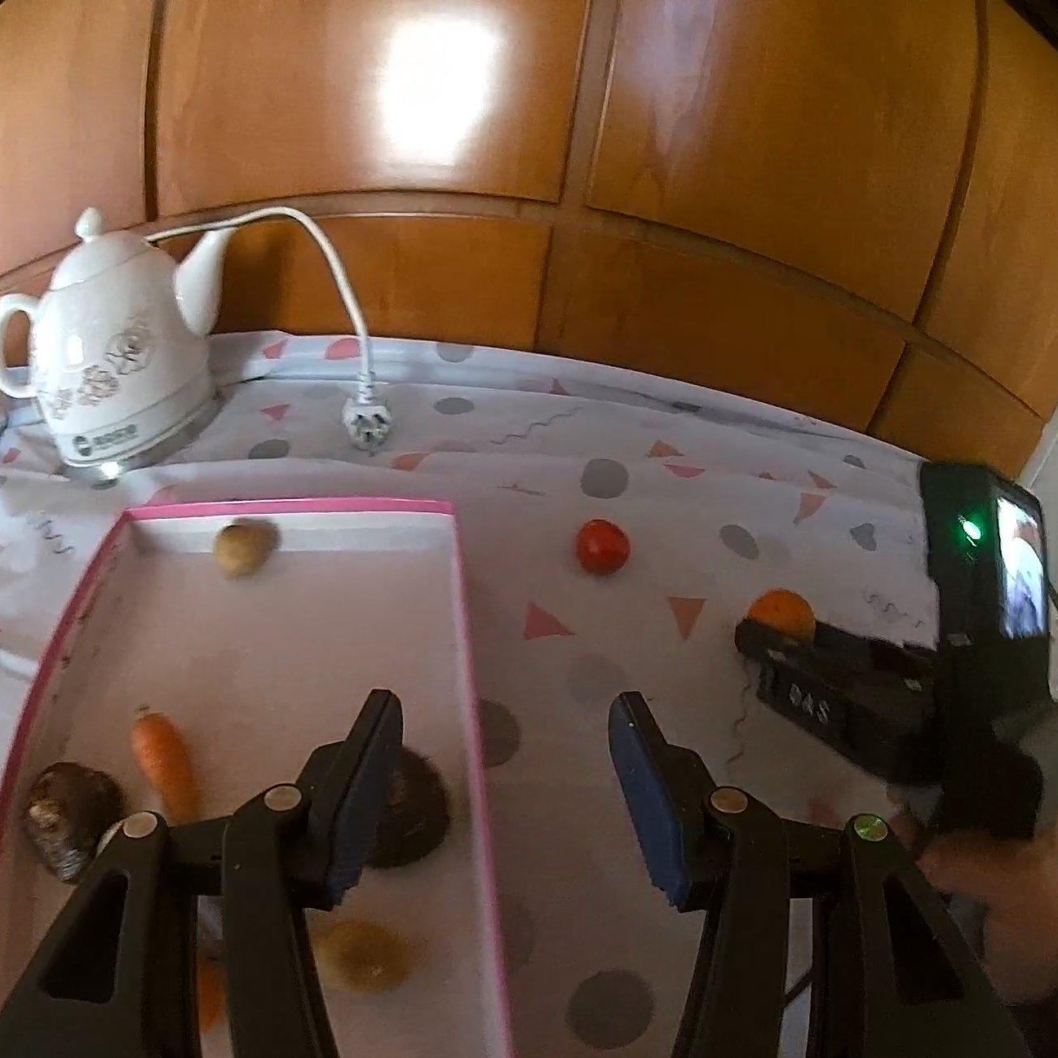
Which way would a fan aimed from the brown round fruit at (242, 546) at the red tomato at (599, 542) push the air, left or right as seen by the camera?
Right.
If this photo were mirrored left-to-right, would the red tomato at (599, 542) appear on the right or left of the brown round fruit at (242, 546)?
Left.
